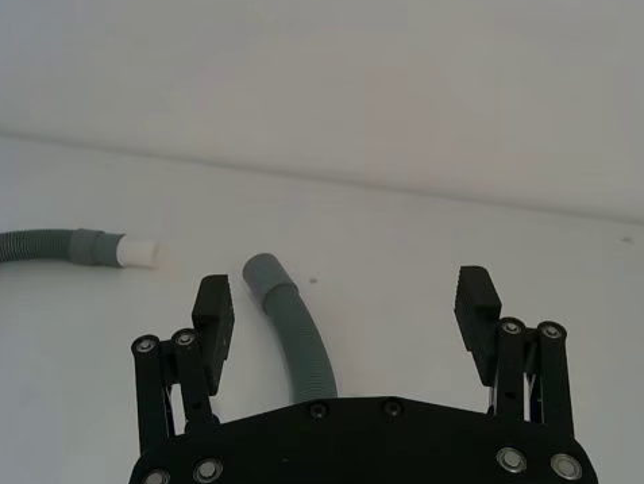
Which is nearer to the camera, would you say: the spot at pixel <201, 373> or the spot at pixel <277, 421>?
spot at pixel <277, 421>
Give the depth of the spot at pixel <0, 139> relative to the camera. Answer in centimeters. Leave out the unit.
56.7
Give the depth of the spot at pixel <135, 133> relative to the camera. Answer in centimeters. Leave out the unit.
55.4
